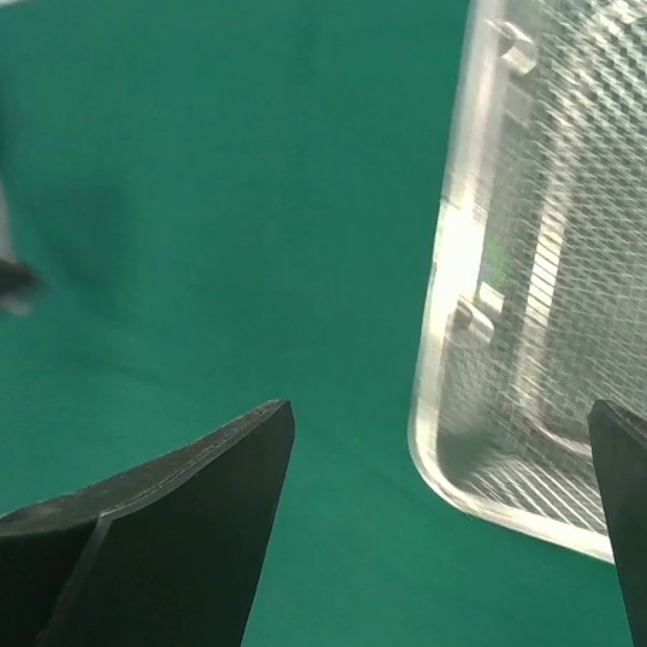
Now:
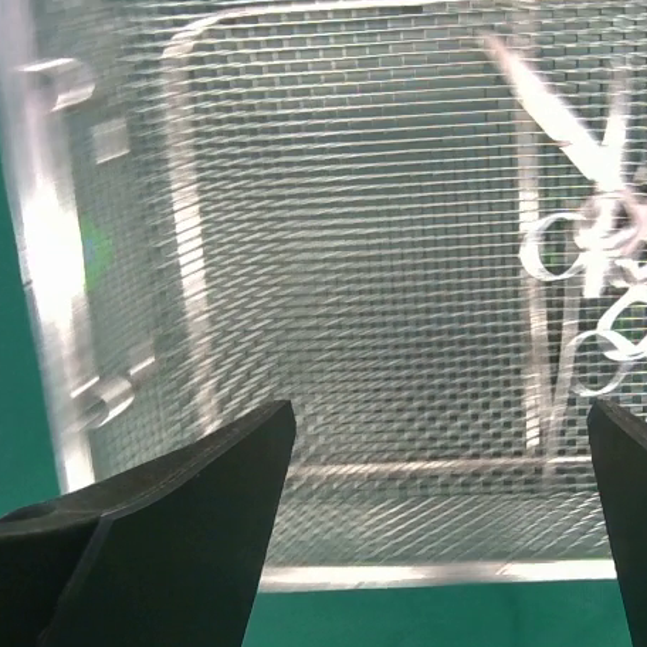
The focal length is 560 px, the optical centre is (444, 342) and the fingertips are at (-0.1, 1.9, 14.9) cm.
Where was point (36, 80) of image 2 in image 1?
[496, 37]
